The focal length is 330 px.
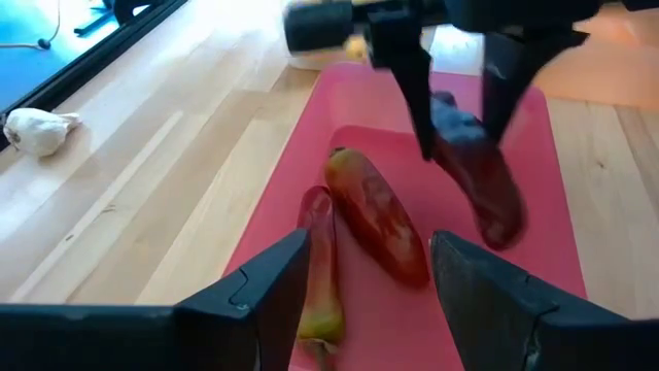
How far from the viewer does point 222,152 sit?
13.28 inches

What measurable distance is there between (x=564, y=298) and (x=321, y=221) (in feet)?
0.62

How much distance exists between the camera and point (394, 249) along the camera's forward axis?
0.23 metres

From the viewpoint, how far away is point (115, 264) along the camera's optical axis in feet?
0.87

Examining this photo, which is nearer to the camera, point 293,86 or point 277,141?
point 277,141

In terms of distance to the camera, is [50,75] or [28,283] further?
[50,75]

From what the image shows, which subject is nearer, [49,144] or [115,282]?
[115,282]

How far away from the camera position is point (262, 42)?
1.542 ft

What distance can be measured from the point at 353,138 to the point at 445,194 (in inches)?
4.18

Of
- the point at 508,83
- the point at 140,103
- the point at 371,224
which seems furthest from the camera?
the point at 140,103

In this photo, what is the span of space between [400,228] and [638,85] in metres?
0.31

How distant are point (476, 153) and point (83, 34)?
3064mm

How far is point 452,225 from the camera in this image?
10.79 inches

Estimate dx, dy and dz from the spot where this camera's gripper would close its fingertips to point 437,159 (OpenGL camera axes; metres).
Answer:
(0.055, 0.037, -0.097)

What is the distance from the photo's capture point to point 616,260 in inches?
9.89

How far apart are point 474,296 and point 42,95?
500 mm

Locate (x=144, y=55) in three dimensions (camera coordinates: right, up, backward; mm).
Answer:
(-262, 186, -460)

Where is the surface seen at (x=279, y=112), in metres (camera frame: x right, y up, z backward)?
(-0.059, 0.085, -0.373)

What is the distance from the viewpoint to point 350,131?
34.6cm

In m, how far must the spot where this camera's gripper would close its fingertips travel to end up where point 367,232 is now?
0.14

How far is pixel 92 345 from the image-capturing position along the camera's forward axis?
0.117 feet

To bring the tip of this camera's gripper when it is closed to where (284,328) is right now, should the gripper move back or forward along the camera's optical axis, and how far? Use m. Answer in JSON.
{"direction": "back", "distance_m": 0.029}

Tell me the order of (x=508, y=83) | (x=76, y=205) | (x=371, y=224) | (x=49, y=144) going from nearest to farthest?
(x=508, y=83) < (x=371, y=224) < (x=76, y=205) < (x=49, y=144)

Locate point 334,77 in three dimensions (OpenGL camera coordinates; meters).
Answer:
(0.002, 0.104, -0.313)

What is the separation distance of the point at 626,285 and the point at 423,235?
0.481 feet

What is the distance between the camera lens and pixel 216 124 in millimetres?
365

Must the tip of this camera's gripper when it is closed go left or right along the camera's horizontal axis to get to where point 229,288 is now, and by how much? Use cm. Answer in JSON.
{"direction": "left", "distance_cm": 3.1}
